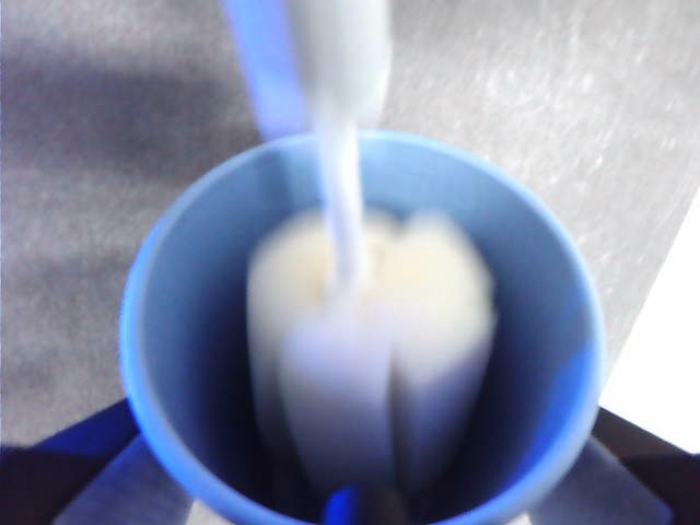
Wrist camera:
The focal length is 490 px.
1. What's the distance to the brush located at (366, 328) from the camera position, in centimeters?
9 cm.
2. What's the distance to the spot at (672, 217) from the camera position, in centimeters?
61 cm.
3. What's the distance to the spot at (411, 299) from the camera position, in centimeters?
10 cm.
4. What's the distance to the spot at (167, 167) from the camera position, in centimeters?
14 cm.
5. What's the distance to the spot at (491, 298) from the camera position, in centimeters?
10 cm.
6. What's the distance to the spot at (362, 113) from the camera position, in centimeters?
18 cm.
